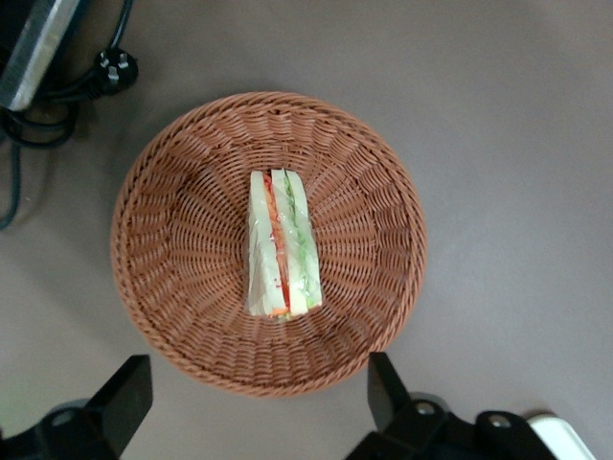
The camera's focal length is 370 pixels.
pixel <402, 399> observed depth:
11 centimeters
pixel <69, 62>/pixel <171, 438> closer to camera:
Pixel <69, 62>
Euclidean pixel <171, 438>–pixel <3, 260>:
28 centimeters
distance between pixel <402, 399> and pixel <69, 62>:
42 centimeters
pixel <578, 347> → pixel <450, 369> length:
15 centimeters
pixel <450, 369> range from camera:
43 centimeters
pixel <3, 260> depth value:
40 centimeters
